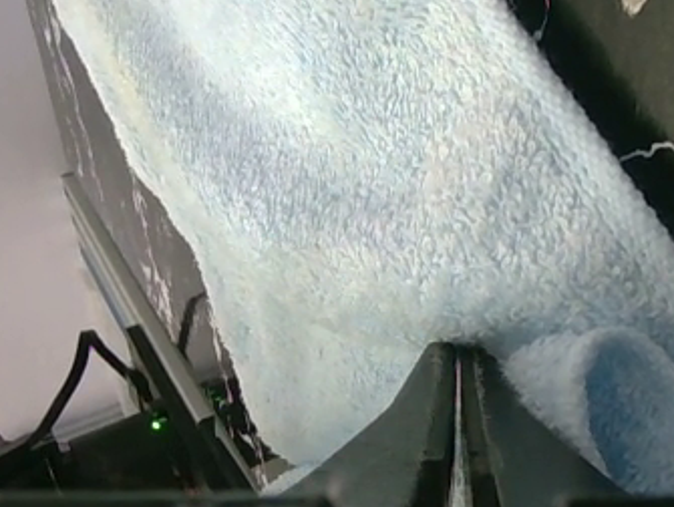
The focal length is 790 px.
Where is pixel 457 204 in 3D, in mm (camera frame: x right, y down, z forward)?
(20, -8, 131)

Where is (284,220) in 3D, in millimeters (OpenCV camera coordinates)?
(-11, -7, 181)

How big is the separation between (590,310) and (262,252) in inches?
3.72

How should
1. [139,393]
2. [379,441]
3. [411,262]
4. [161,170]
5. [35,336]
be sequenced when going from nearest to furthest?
[379,441]
[411,262]
[161,170]
[139,393]
[35,336]

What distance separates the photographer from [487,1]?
0.118 m

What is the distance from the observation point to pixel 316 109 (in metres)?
0.168

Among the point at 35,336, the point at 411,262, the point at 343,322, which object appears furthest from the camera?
the point at 35,336

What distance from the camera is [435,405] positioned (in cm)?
10.8

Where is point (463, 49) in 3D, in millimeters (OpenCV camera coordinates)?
(20, -33, 126)

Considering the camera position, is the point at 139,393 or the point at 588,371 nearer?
the point at 588,371

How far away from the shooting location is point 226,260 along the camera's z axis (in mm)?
229

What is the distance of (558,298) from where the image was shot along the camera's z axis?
11.8cm

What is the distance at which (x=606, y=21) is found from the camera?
0.102 metres

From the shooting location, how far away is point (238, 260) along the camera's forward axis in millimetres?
215

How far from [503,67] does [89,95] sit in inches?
16.00

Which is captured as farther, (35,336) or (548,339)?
(35,336)

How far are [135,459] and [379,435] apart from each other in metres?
0.429

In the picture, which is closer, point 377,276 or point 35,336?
point 377,276

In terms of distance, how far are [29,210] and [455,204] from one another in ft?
2.168

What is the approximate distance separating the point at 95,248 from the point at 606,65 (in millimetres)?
602

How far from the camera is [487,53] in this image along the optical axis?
121 millimetres

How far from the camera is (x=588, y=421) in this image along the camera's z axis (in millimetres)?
111

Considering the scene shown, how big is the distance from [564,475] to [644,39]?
56mm
